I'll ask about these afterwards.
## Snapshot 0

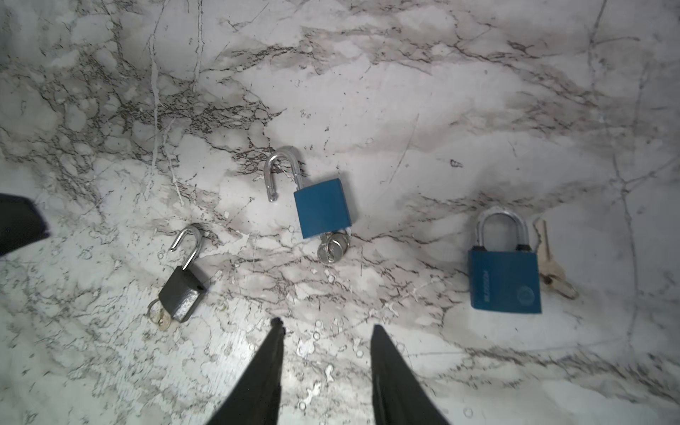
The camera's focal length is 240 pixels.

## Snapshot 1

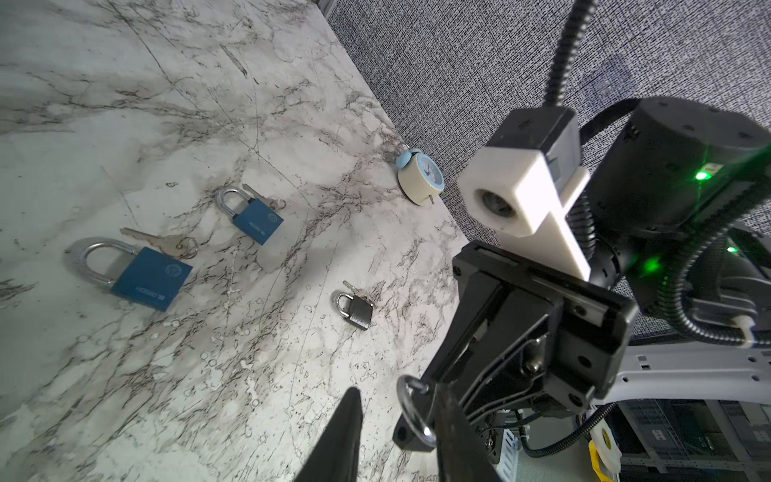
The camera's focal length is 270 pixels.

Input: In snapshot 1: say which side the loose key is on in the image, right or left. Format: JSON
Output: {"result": "left"}
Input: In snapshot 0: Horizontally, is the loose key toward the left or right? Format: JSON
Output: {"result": "right"}
